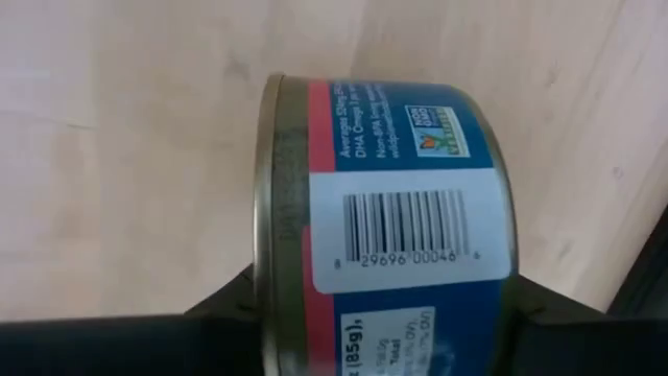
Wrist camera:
the blue-labelled can at [397, 218] camera distance: 61 mm.
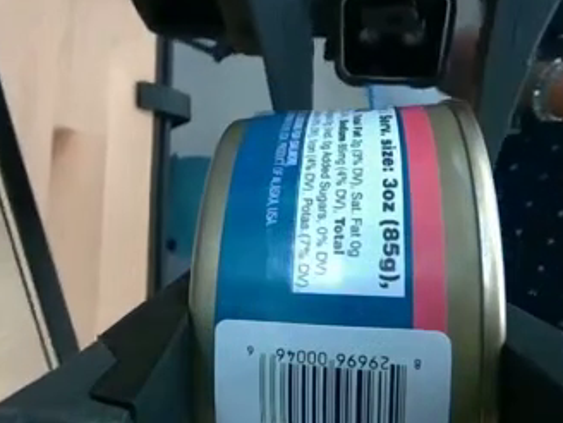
point [344, 298] camera distance: 79 mm.
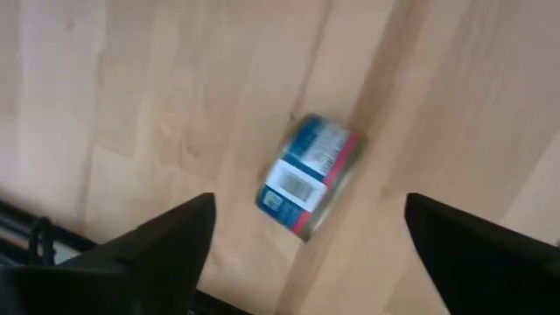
point [333, 225] camera distance: 267 mm.
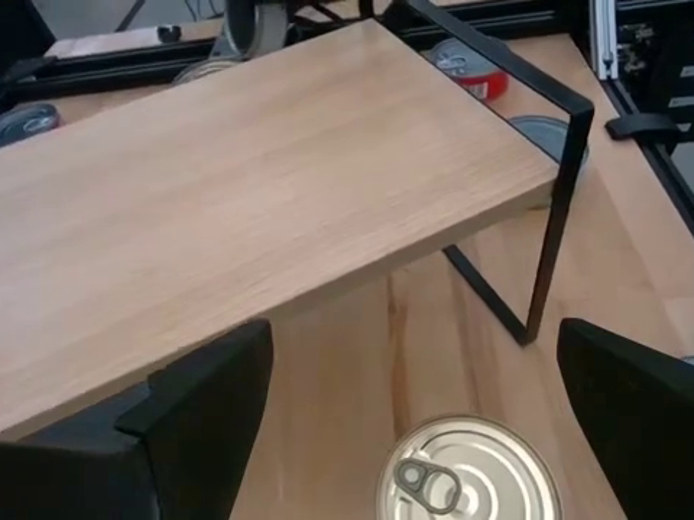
the cream pull-tab tin at [460, 470] camera distance: 225 mm.
